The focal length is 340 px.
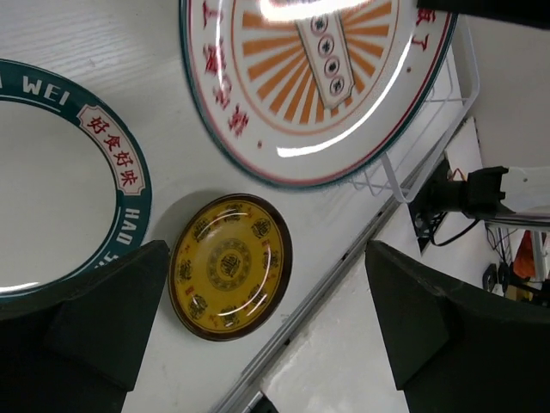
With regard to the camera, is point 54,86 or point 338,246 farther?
point 338,246

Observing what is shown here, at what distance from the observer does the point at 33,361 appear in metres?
0.069

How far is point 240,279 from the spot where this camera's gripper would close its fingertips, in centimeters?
21.8

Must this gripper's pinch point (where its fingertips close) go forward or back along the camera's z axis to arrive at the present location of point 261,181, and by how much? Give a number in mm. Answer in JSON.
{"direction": "forward", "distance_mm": 41}

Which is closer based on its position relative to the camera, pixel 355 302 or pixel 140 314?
pixel 140 314

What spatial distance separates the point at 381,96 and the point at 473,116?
2.487 feet

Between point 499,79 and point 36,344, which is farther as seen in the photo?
point 499,79

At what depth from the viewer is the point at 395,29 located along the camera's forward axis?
0.661 ft

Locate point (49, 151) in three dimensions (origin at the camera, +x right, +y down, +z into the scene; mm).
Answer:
(-166, -43, 241)

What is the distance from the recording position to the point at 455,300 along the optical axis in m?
0.080

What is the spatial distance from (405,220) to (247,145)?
1.658 feet

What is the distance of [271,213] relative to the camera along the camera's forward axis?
0.372m

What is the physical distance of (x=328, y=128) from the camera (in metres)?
0.209

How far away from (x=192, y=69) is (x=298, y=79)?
65mm

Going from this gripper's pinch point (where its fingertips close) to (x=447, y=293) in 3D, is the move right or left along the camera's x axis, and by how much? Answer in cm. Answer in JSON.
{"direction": "right", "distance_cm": 4.9}

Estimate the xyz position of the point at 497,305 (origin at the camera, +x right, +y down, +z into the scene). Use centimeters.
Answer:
(5.0, 2.1, 7.6)

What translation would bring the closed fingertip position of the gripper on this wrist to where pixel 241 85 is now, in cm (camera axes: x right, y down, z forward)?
(-1.2, -7.7, 1.3)

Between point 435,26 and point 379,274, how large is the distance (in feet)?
0.551

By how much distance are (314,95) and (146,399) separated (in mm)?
301

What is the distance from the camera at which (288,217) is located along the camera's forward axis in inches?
16.51

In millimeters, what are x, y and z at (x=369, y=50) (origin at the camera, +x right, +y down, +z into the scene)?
(55, -96, 200)

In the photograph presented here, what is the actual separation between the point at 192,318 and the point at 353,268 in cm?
28.2

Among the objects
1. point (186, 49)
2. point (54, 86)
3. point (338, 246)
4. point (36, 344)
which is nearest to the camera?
point (36, 344)

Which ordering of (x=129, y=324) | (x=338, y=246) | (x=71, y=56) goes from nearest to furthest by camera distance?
(x=129, y=324)
(x=71, y=56)
(x=338, y=246)

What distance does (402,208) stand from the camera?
0.605 m

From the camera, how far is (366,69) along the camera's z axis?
20.5 centimetres

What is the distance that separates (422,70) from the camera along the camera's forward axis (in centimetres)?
21.5
